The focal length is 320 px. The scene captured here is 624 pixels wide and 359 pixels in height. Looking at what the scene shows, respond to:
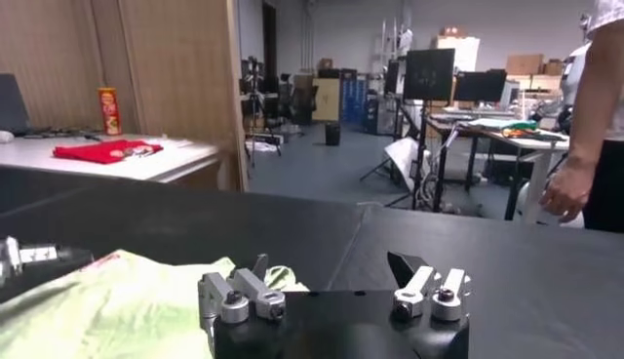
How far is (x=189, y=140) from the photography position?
1.313 metres

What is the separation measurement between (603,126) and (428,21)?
7.209 metres

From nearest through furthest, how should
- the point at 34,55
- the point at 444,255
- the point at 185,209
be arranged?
1. the point at 444,255
2. the point at 185,209
3. the point at 34,55

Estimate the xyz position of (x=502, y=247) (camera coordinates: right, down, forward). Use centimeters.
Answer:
(29.6, 9.8, 50.2)

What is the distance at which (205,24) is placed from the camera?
1449mm

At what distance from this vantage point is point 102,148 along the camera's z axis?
107.9cm

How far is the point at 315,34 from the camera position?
7.410 m

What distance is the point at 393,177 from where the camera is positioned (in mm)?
3574

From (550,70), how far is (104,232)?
7.603m

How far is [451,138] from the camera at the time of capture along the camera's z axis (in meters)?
2.042

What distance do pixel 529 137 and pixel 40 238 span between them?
5.747 ft

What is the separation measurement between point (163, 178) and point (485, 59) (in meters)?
7.435

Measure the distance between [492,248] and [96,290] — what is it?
534mm

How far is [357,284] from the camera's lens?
1.356ft

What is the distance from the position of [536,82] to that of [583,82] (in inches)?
262.31

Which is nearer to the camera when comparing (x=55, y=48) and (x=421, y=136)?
(x=55, y=48)

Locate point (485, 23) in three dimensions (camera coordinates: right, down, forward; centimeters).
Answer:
(349.1, -328.7, 650.4)

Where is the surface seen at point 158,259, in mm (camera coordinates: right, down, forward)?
(-226, 109, 464)

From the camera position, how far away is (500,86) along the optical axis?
3.553 metres

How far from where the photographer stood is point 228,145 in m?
1.342

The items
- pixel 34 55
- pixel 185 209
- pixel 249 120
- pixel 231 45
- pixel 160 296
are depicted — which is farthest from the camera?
pixel 249 120

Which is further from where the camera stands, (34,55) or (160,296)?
(34,55)
